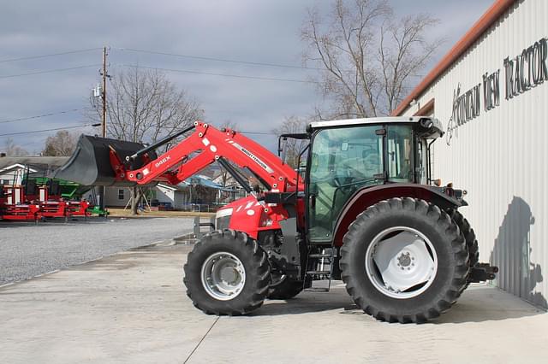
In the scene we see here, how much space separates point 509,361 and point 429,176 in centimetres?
323

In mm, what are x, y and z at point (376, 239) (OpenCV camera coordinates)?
(1206, 681, 7098)

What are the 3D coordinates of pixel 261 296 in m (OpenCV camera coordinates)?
(-0.16, 1.43, 7.54)

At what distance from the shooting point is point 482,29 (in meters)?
10.5

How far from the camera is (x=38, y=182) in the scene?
37.7 m

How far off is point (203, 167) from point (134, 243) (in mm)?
11777

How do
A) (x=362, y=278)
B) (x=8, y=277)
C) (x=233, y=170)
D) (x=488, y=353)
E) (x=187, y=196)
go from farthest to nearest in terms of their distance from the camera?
(x=187, y=196) → (x=8, y=277) → (x=233, y=170) → (x=362, y=278) → (x=488, y=353)

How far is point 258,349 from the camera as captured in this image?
19.8 ft

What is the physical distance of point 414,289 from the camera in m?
7.12

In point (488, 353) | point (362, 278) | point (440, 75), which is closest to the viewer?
point (488, 353)

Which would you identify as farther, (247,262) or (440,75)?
(440,75)

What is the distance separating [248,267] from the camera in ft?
24.7

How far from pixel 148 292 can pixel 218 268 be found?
245cm

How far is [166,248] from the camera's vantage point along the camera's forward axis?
18578 mm

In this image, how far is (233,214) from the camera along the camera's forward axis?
8727mm

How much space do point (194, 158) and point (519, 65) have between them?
501cm

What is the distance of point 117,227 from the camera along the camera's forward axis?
29453 millimetres

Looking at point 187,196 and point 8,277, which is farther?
point 187,196

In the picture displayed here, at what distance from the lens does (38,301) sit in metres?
8.87

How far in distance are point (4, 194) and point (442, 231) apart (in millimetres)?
29843

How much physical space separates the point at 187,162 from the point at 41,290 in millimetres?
3303

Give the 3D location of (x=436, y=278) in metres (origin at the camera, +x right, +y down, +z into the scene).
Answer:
(1.84, 1.09, 6.82)

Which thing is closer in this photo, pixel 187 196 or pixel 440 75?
pixel 440 75
